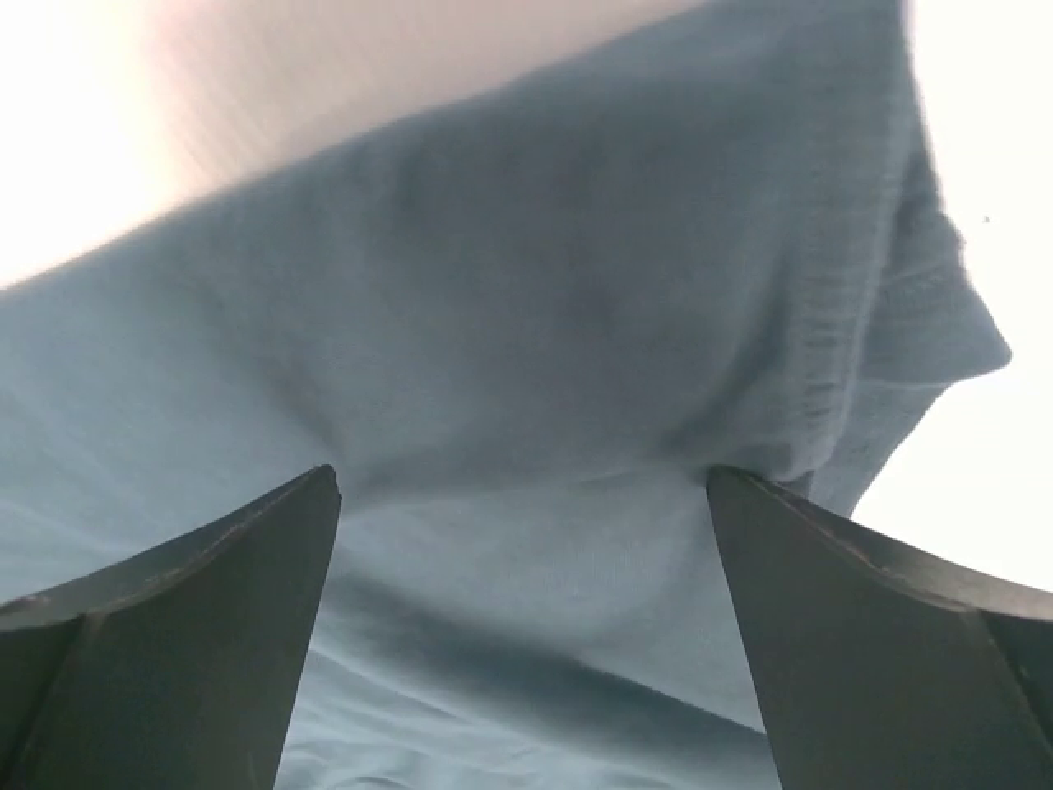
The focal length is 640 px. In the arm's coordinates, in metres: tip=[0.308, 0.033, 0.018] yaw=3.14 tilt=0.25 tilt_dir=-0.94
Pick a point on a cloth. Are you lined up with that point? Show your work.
Cloth: at (612, 275)
Going straight down, the gripper lands at: (524, 471)
Error right in the image ≈ 0.017 m
Error up in the image ≈ 0.052 m
Image right, in the arm's axes = (cos(yaw), sin(yaw)) = (cos(3.14), sin(3.14)) = (-1.000, 0.002)
Image up, in the arm's axes = (-sin(yaw), cos(yaw)) = (-0.002, -1.000)
Move = error right × image right + error up × image up = 0.017 × (-1.000, 0.002) + 0.052 × (-0.002, -1.000) = (-0.017, -0.052) m
New position = tip + move = (0.308, 0.033) + (-0.017, -0.052) = (0.291, -0.019) m
Distance to move = √((-0.017)² + (-0.052)²) = 0.055 m
Lined up (within 0.02 m)? 0.055 ≥ 0.02, so no
